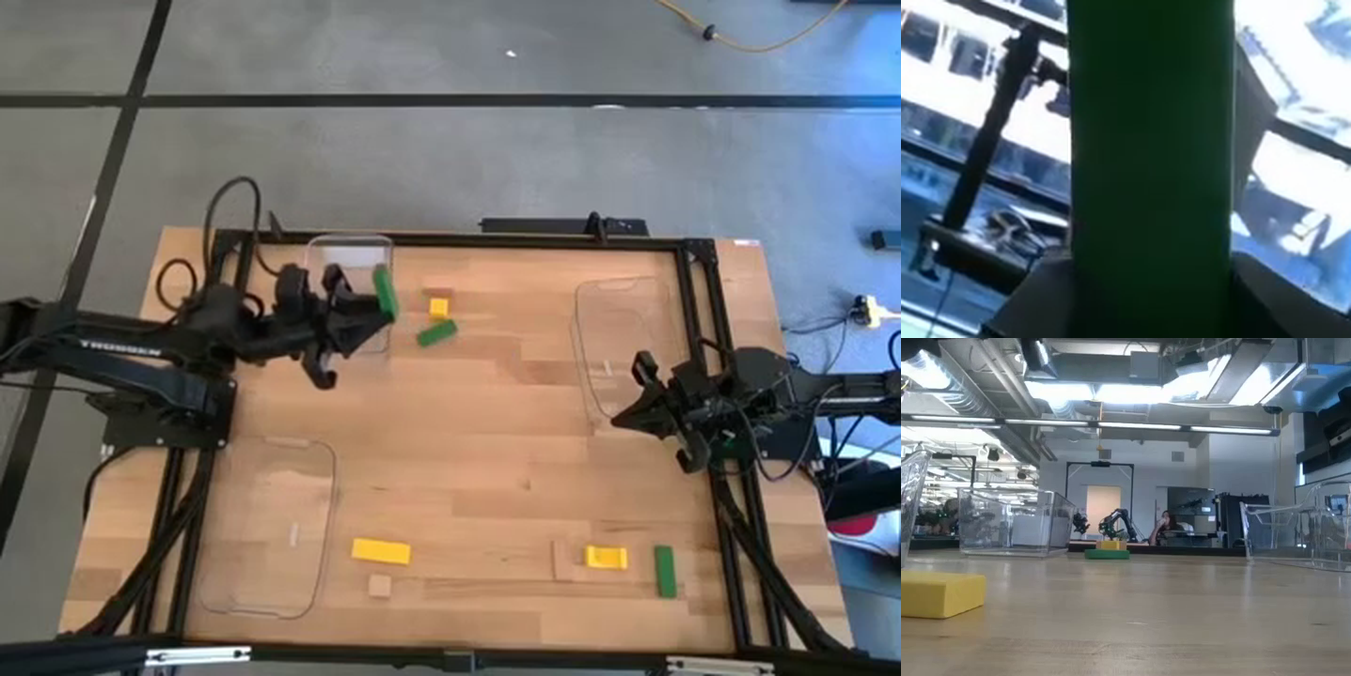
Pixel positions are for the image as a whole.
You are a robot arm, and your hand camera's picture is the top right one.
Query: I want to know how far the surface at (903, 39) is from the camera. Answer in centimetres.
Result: 329.8
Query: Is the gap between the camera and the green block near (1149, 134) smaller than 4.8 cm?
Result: nope
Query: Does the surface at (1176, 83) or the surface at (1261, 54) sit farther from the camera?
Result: surface at (1261, 54)
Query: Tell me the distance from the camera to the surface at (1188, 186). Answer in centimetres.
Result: 9.3
